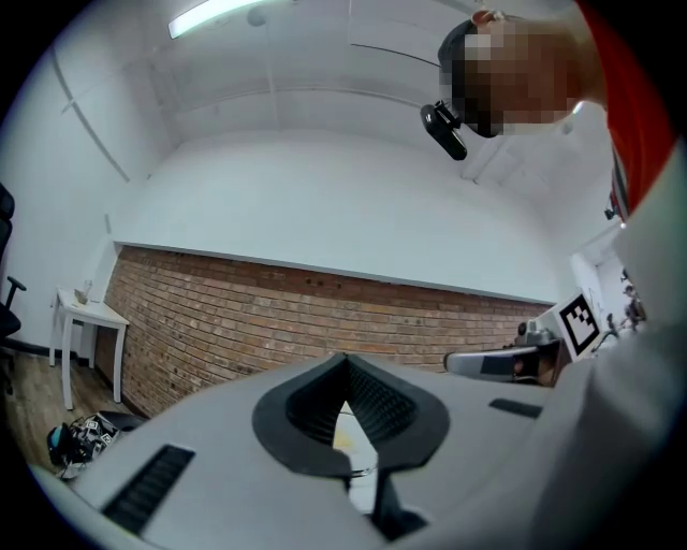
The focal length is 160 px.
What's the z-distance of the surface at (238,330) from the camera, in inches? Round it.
about 34 in
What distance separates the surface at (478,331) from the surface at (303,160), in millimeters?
about 2037 mm
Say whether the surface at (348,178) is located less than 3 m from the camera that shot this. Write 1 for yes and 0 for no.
1
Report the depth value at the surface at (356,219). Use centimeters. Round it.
about 105 cm
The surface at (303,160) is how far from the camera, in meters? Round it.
about 1.26 m
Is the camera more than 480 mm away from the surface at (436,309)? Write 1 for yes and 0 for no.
1
